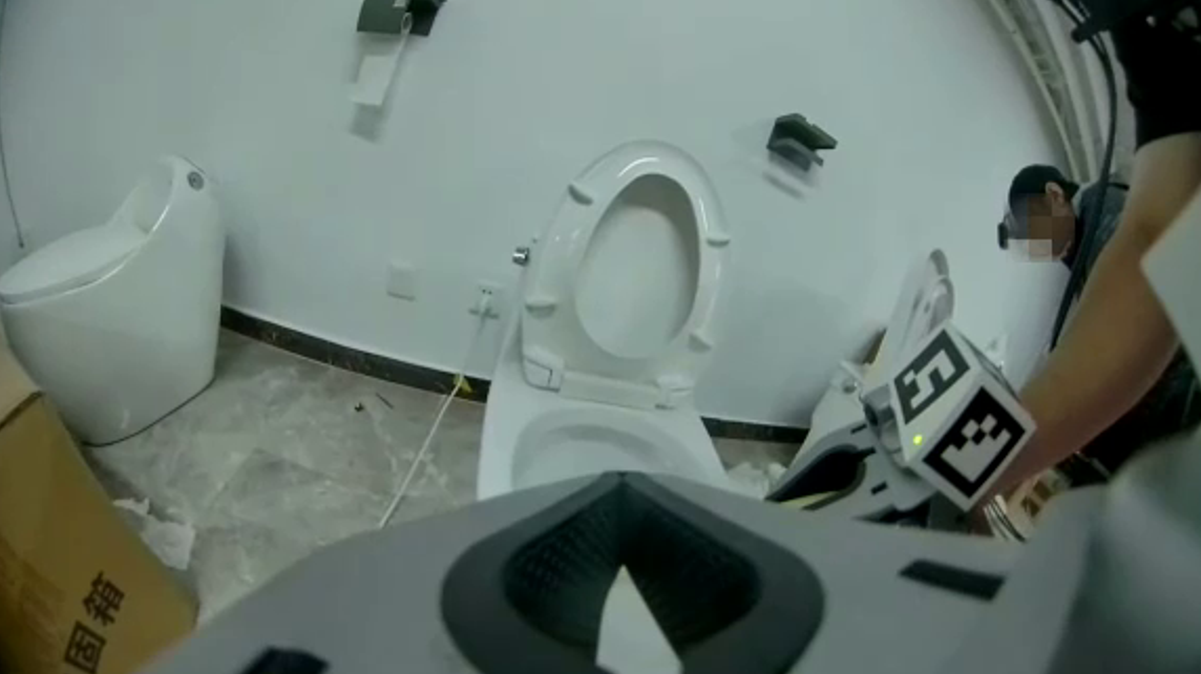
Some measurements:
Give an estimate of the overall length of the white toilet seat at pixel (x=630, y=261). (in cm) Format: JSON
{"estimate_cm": 45.0}
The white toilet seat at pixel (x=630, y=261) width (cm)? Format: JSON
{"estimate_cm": 32.0}
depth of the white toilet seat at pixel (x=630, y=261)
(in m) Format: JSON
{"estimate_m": 0.570}
